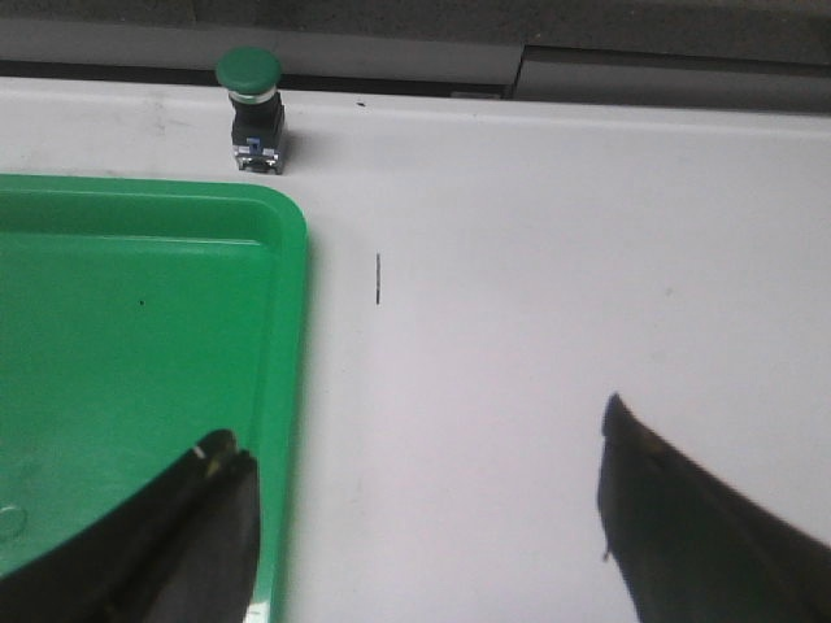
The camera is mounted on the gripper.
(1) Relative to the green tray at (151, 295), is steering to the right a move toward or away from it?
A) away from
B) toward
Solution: A) away from
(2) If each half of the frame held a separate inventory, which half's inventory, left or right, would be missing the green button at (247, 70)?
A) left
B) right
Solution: B) right
